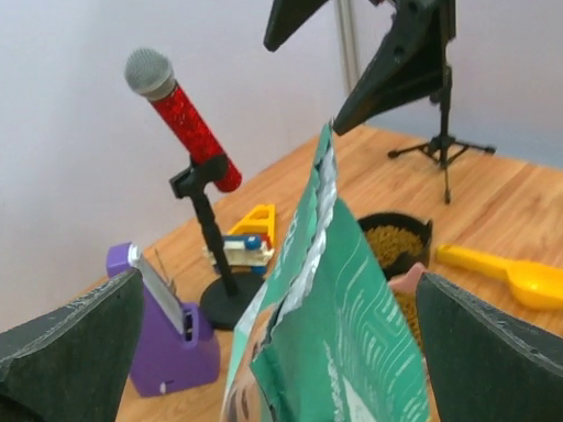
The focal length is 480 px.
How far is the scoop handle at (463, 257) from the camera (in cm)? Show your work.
True size ≈ 9.9 cm
Edge pixels: (437, 250), (506, 270)
Size in the image = √((506 − 437)² + (270 − 250)²) = 72 px
Depth = focal length × true size / size in the image = 480 × 9.9 / 72 = 66.0 cm
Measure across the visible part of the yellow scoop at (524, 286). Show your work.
True size ≈ 5.5 cm
Edge pixels: (521, 304), (530, 262)
Size in the image = √((530 − 521)² + (304 − 262)²) = 43 px
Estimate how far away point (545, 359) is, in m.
0.082
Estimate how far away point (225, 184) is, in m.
0.638
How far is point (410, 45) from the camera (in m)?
0.260
